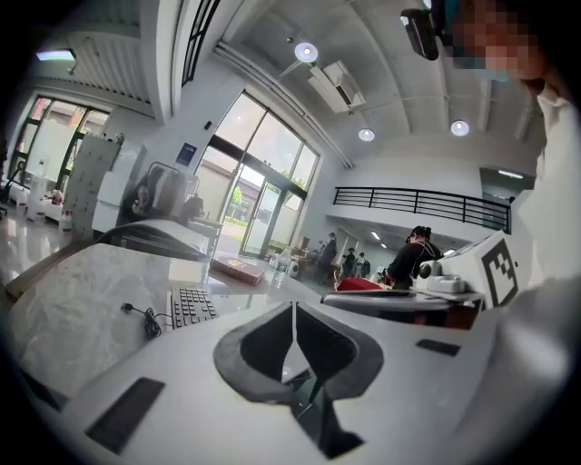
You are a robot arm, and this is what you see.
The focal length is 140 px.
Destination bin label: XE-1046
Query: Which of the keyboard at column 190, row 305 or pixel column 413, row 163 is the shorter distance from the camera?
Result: The keyboard at column 190, row 305.
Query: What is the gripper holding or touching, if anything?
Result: The gripper doesn't appear to be holding anything.
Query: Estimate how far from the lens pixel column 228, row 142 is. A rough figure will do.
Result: 2.9 m.
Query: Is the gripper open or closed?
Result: Partly open
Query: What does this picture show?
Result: A fisheye view over a gripper shows a table with a keyboard and a cable in a bright, high-ceilinged room with large windows and several people.
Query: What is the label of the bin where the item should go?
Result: XE-1046
